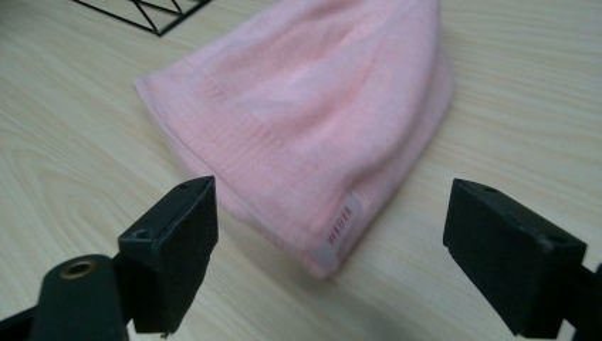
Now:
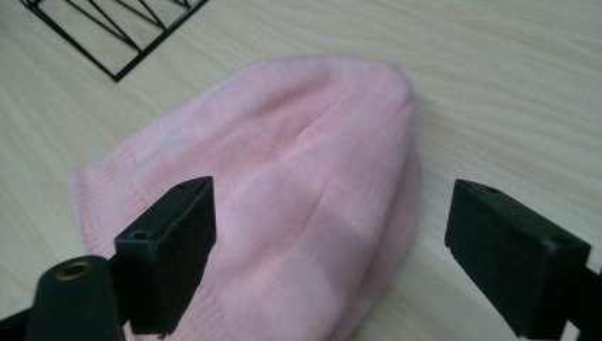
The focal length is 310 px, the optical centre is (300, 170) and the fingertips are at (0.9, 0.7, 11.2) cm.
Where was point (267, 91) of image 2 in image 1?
[317, 0]
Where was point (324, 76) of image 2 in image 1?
out of view
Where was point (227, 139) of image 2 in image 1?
[284, 38]
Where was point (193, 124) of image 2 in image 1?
[252, 31]
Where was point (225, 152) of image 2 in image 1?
[281, 51]
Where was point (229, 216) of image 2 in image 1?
[291, 91]
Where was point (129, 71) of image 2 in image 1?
[170, 29]
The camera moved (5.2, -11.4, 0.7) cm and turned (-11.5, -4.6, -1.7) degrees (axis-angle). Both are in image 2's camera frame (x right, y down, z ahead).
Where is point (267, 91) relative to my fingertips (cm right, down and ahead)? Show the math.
Match in image 1: (317, 0)
Lens distortion: small
Without the rotation = (317, 0) rotated by (11.5, 4.6, 1.7) degrees = (354, -93)
Shift in y = -93 - 91 = -184 px
Pixels from centre = -93 - 170 = -263 px
Depth = (focal length * move down - pixels from centre * move ahead) / shift = (310 * (-11.4) - (-263) * 0.7) / (-184) = (-3534 - (-184.1)) / (-184) = -3349.9 / (-184) = 18.2 cm
Right of the camera = (x - centre x) * depth / focal length = (267 - 300) * 18.2 / 310 = -1.9 cm
Down from the camera = (y - centre y) * depth / focal length = (91 - 170) * 18.2 / 310 = -4.6 cm
From the fingertips = (right, down, depth) - fingertips = (-1.9, -4.6, 18.2) - (0.9, 0.7, 11.2) = (-2.8, -5.3, 7.0) cm
Between the fingers? no
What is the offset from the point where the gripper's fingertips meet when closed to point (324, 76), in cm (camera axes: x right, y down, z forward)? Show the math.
Match in image 1: out of view, so can't triangulate
Estimated depth: about 18.7 cm
Right of the camera = (x - centre x) * depth / focal length = (324 - 300) * 18.7 / 310 = 1.4 cm
Down from the camera = (y - centre y) * depth / focal length = (76 - 170) * 18.7 / 310 = -5.7 cm
From the fingertips = (right, down, depth) - fingertips = (1.4, -5.7, 18.7) - (0.9, 0.7, 11.2) = (0.5, -6.4, 7.5) cm
Between the fingers? no
